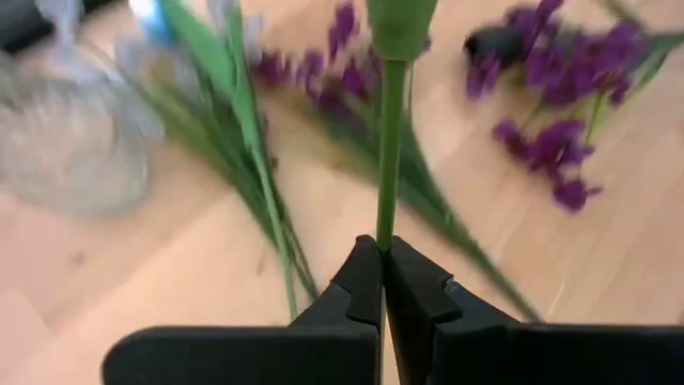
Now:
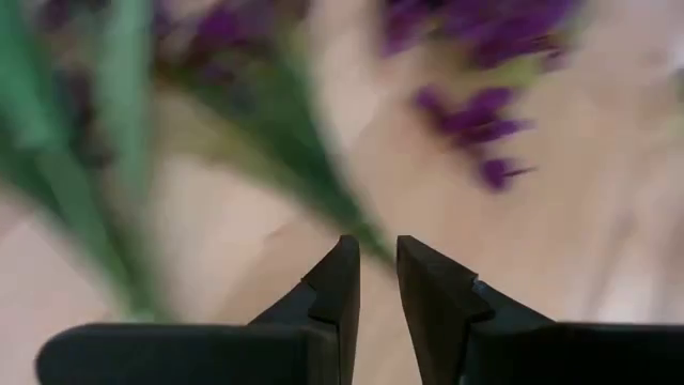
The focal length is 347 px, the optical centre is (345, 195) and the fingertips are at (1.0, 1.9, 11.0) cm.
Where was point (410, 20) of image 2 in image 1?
[493, 71]
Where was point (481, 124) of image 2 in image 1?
[553, 151]
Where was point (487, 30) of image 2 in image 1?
[556, 75]
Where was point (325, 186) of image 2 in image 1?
[422, 194]
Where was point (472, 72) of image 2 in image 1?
[547, 110]
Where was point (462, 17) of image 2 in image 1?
[537, 67]
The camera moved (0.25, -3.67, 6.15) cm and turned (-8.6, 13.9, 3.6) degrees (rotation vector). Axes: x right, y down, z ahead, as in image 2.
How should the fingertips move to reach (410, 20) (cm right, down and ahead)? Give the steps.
Match in image 1: (493, 71)
Lens distortion: small
Without the rotation = (493, 71) rotated by (8.6, -13.9, -3.6) degrees = (398, 13)
Parallax in x = 398 − 410 = -12 px
Pixels from centre = 398 − 345 = 53 px
Depth = (focal length × move right − pixels from centre × move ahead) ÷ parallax = (347 × 0.25 − 53 × 6.15) ÷ (-12) = (86.75 − 325.95) ÷ (-12) = -239.2 ÷ (-12) = 19.9 cm
Right of the camera = (x − centre x) × depth ÷ focal length = (410 − 345) × 19.9 ÷ 347 = 3.7 cm
Down from the camera = (y − centre y) × depth ÷ focal length = (20 − 195) × 19.9 ÷ 347 = -10.0 cm
Offset = (right, down, depth) − fingertips = (3.7, -10.0, 19.9) − (1.0, 1.9, 11.0) = (2.7, -11.9, 8.9) cm
Would closing now pinch that exact spot? no
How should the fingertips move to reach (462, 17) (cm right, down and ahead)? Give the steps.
Match in image 1: (537, 67)
Lens distortion: small
Without the rotation = (537, 67) rotated by (8.6, -13.9, -3.6) degrees = (438, 10)
Parallax in x = 438 − 462 = -24 px
Pixels from centre = 438 − 345 = 93 px
Depth = (focal length × move right − pixels from centre × move ahead) ÷ parallax = (347 × 0.25 − 93 × 6.15) ÷ (-24) = (86.75 − 571.95) ÷ (-24) = -485.2 ÷ (-24) = 20.2 cm
Right of the camera ≈ 6.9 cm
Down from the camera ≈ -10.5 cm
Offset = (right, down, depth) − fingertips = (6.9, -10.5, 20.2) − (1.0, 1.9, 11.0) = (5.9, -12.4, 9.2) cm
Would closing now pinch that exact spot? no
